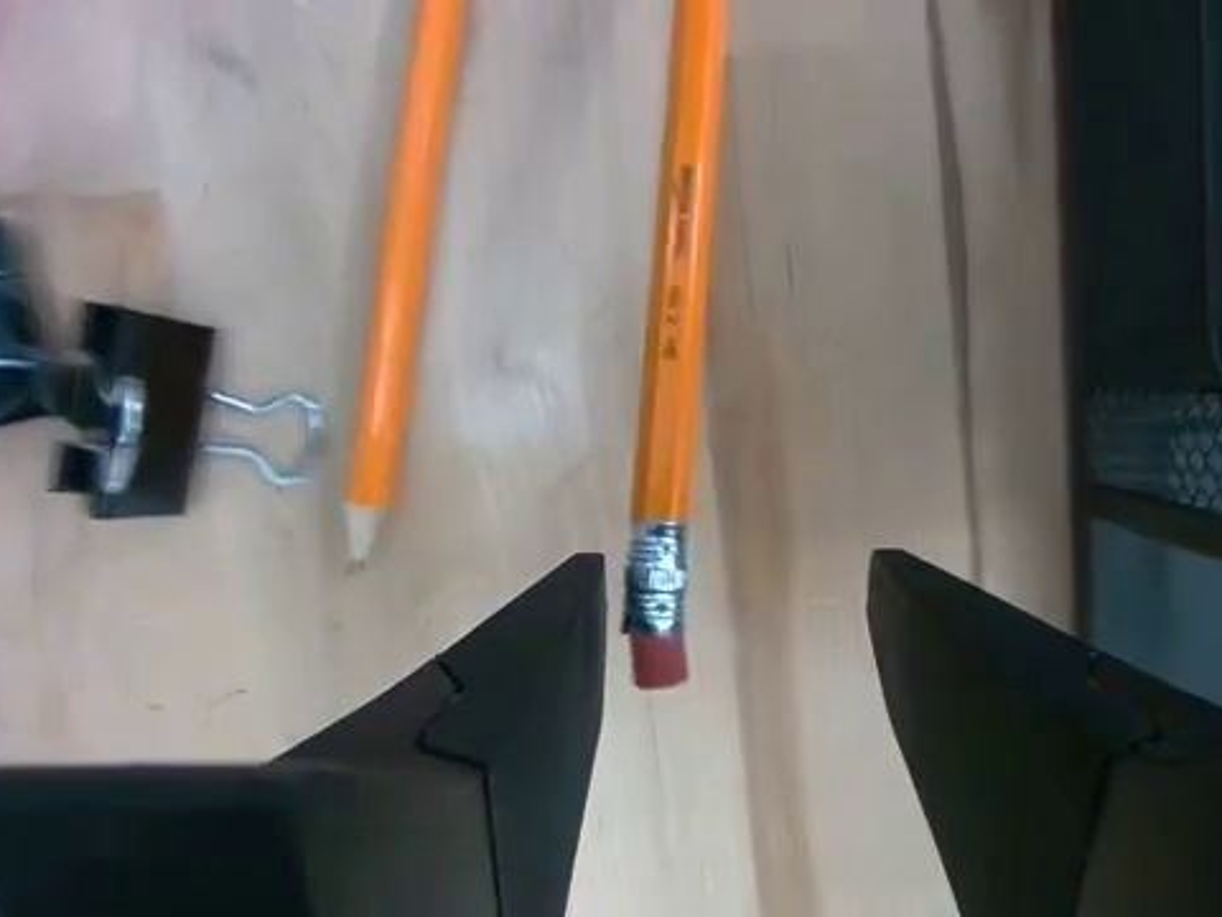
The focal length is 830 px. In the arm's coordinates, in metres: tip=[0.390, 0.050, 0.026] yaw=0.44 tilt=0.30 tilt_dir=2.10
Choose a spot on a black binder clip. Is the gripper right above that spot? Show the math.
Black binder clip: pixel (141, 406)
Going straight down, the gripper lands at: (742, 549)
Offset right in the picture ~ -0.095 m
Offset up in the picture ~ 0.025 m
Picture right, in the arm's axes = (cos(yaw), sin(yaw)) = (cos(0.44), sin(0.44)) = (0.905, 0.426)
Picture up, in the arm's axes = (-sin(yaw), cos(yaw)) = (-0.426, 0.905)
Move = offset right * picture right + offset up * picture up = -0.095 * (0.905, 0.426) + 0.025 * (-0.426, 0.905) = (-0.097, -0.018) m
Goal = tip + move = (0.390, 0.050) + (-0.097, -0.018) = (0.293, 0.032) m
Length of the move = sqrt((-0.097)**2 + (-0.018)**2) = 0.099 m
Lined up (within 0.02 m)? 0.099 >= 0.02, so no
